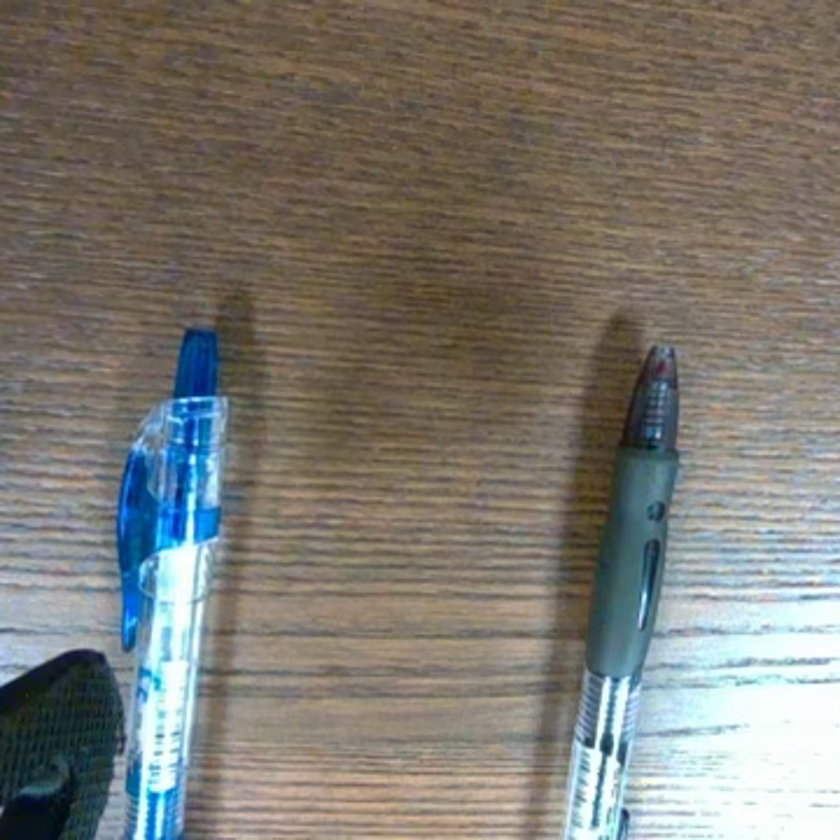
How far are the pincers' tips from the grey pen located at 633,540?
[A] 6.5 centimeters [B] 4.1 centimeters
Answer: [B]
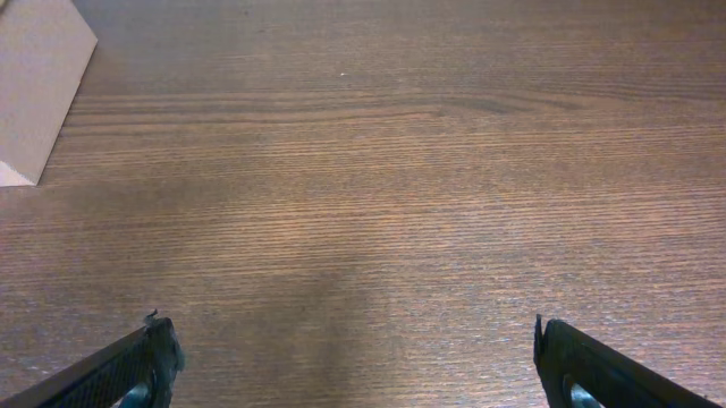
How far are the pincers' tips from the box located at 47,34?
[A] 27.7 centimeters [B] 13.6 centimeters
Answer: [A]
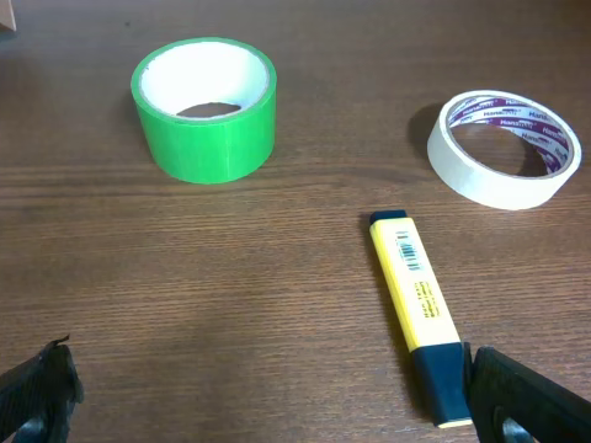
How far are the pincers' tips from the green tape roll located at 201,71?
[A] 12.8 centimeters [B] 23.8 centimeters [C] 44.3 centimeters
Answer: [B]
